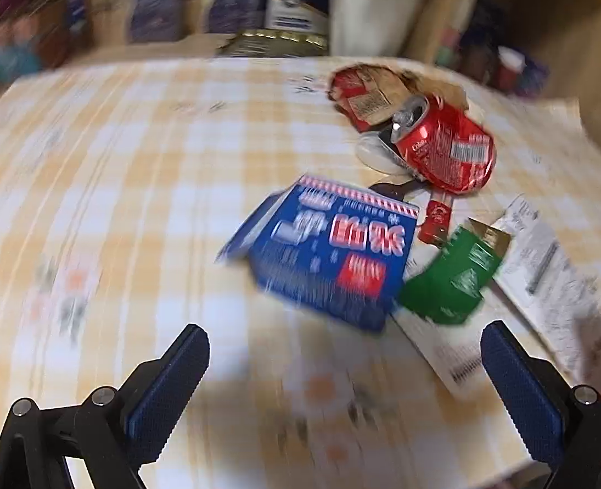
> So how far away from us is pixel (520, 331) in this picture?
20.7 cm
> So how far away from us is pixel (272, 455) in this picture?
14.7 cm
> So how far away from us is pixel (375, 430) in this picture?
16.0 cm
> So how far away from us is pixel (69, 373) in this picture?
15.4 cm
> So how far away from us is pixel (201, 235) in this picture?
23.3 cm
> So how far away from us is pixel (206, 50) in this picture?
55.4 cm
